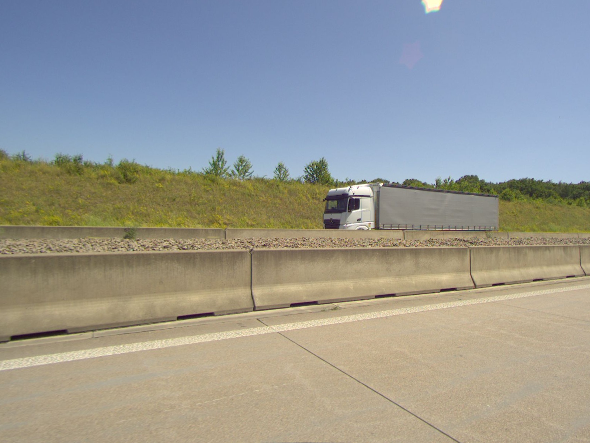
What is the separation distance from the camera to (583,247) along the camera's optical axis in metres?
12.5

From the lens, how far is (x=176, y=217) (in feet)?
94.1

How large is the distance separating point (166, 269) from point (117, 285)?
0.71 m

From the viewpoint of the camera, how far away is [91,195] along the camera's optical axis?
28.0 m

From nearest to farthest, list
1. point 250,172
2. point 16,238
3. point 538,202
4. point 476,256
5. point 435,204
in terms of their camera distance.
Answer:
point 16,238 → point 476,256 → point 435,204 → point 250,172 → point 538,202

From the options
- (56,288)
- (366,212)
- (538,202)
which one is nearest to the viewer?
(56,288)

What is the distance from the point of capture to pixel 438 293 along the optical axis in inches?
322

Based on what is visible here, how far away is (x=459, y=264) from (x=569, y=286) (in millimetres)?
3128

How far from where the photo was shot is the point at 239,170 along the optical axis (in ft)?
130

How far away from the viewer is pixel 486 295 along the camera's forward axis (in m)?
7.81

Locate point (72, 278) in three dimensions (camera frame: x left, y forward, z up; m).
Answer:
(3.04, 5.08, -0.74)

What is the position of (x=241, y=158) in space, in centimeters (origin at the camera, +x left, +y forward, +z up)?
(581, 4005, 666)

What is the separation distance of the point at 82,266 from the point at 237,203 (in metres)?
28.6

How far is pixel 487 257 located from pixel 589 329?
459 centimetres

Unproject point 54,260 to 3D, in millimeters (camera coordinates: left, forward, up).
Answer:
(3236, 5004, -503)

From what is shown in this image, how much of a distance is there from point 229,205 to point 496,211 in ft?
76.0

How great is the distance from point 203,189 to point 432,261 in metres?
27.7

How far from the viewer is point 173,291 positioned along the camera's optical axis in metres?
5.80

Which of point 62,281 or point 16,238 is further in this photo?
point 16,238

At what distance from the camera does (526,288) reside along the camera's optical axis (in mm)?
8961

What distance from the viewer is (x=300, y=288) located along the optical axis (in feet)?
22.4

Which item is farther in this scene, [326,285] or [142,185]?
[142,185]

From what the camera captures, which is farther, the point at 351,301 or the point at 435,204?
the point at 435,204
